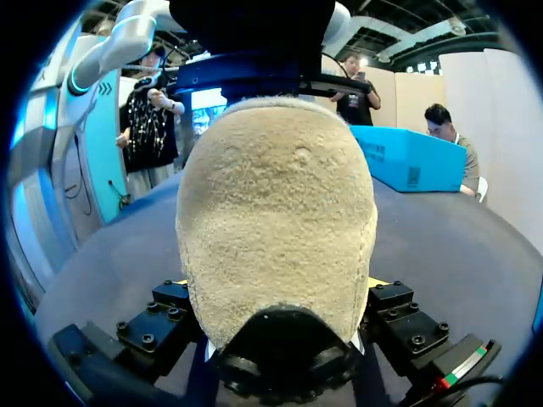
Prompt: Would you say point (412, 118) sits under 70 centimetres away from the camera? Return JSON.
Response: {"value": false}

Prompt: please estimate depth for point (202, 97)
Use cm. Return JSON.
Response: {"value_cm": 144.1}

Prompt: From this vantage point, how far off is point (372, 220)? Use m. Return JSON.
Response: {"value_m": 0.062}

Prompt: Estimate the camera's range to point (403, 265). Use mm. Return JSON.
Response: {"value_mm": 149}

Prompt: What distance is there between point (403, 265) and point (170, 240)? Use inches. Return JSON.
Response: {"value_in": 11.1}

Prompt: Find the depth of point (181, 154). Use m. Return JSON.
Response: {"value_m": 1.985}

